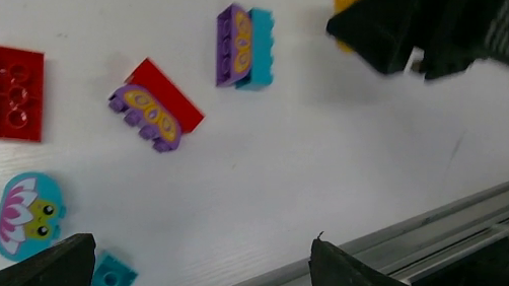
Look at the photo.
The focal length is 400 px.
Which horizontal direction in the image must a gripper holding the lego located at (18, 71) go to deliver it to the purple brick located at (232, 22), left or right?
Right
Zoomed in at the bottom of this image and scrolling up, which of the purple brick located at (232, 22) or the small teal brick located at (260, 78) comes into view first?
The small teal brick
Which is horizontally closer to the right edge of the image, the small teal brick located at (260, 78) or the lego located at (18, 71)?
The small teal brick
